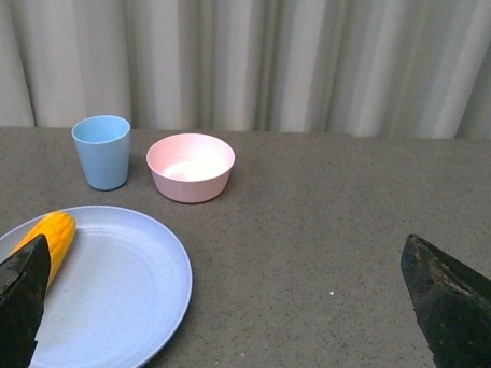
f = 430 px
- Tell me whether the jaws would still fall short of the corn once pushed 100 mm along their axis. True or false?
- True
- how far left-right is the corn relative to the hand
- 146 mm to the left
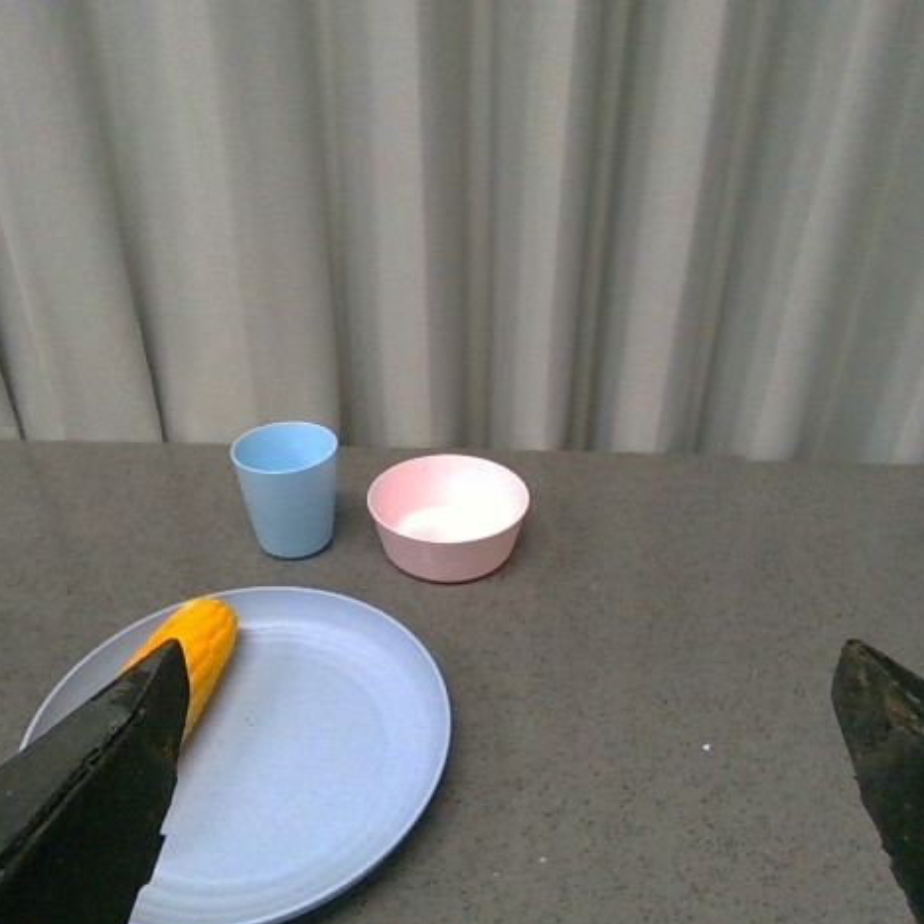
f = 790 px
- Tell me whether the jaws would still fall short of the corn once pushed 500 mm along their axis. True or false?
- False
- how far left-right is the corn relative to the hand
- 144 mm to the left
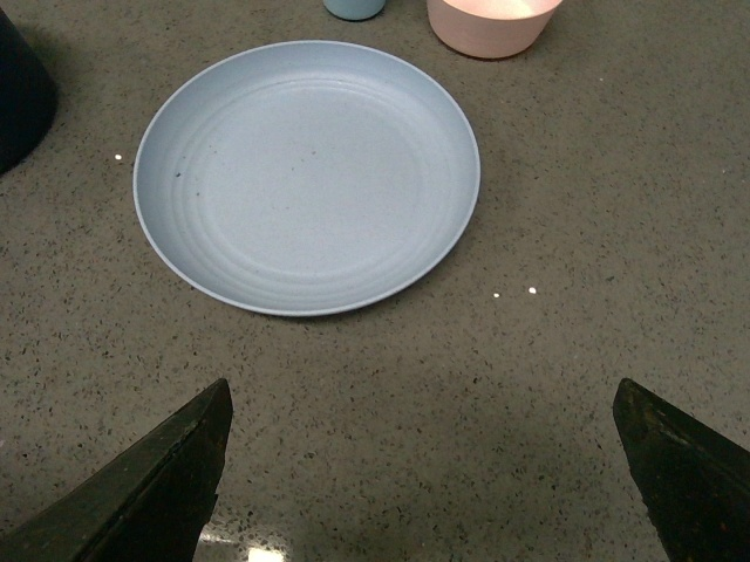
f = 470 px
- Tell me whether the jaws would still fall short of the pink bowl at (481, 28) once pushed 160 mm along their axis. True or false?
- True
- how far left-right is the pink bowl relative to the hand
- 73 mm to the right
